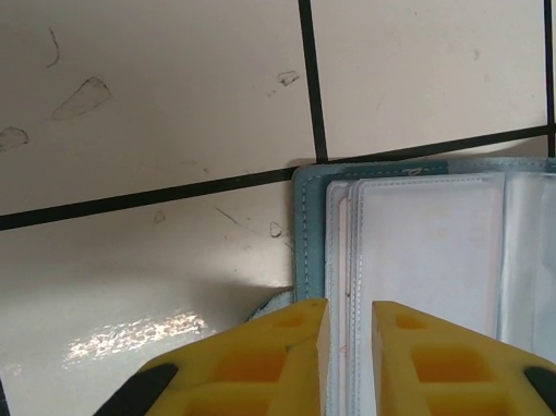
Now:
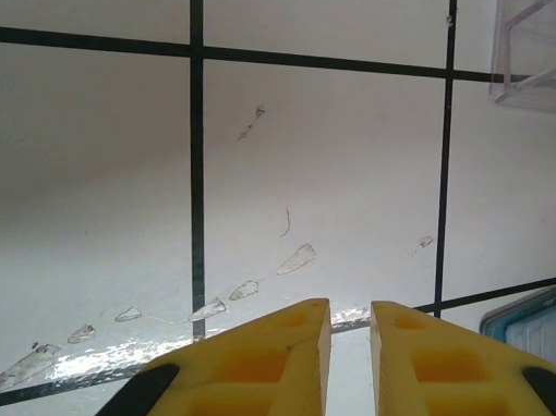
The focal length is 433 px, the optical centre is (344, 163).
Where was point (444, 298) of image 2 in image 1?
[331, 158]
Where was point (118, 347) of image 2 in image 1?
out of view
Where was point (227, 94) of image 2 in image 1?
out of view
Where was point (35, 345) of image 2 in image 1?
out of view
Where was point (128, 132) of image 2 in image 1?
out of view
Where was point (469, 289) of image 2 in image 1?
[371, 145]
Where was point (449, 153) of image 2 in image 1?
out of view
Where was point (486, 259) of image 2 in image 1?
[391, 105]
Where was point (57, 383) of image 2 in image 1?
out of view
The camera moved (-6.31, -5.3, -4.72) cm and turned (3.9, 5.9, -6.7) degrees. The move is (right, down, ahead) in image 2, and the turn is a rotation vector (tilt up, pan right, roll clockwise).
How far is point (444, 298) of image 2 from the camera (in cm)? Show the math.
Match in image 1: (331, 158)
Lens distortion: small
With the camera's turn undone = (331, 158) rotated by (-3.9, -5.9, 6.7) degrees = (285, 183)
Parallax in x = 285 − 444 = -159 px
Pixels from centre = 285 − 344 = -59 px
Depth = (focal length × move right − pixels from centre × move ahead) ÷ parallax = (433 × (-6.31) − (-59) × (-4.72)) ÷ (-159) = (-2732.23 − 278.48) ÷ (-159) = -3010.71 ÷ (-159) = 18.9 cm
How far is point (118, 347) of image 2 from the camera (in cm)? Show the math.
Match in image 1: out of view, so can't triangulate
Estimated depth ≈ 13.2 cm
